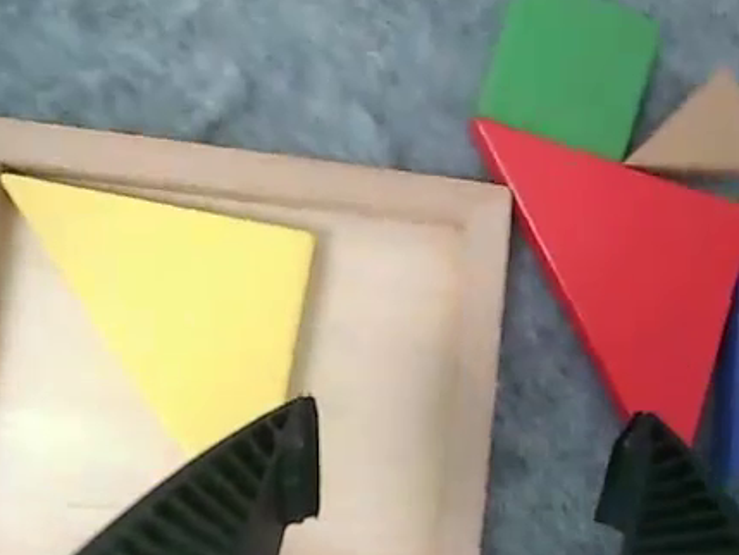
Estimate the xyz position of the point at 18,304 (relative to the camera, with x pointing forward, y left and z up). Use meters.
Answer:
(0.174, 0.079, -0.006)

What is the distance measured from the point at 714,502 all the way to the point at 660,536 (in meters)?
0.010

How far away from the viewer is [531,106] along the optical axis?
0.183m

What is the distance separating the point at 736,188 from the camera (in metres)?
0.193

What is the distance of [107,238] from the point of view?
0.172 m

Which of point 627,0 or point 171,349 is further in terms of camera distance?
point 627,0

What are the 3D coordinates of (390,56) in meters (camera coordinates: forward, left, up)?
(0.188, -0.005, 0.053)

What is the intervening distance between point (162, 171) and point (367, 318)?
0.057 m

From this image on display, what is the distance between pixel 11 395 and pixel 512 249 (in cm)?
11.9

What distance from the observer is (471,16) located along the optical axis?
19.1 centimetres

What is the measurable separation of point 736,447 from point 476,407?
59 mm

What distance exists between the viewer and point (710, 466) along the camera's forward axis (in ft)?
0.614

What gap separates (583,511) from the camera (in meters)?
0.183

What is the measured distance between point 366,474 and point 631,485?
7.9cm

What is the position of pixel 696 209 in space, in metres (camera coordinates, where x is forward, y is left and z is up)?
(0.183, -0.075, 0.016)

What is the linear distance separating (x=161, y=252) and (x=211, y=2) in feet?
0.200

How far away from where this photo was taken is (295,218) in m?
0.181

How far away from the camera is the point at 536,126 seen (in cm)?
18.2

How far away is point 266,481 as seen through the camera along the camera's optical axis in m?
0.103
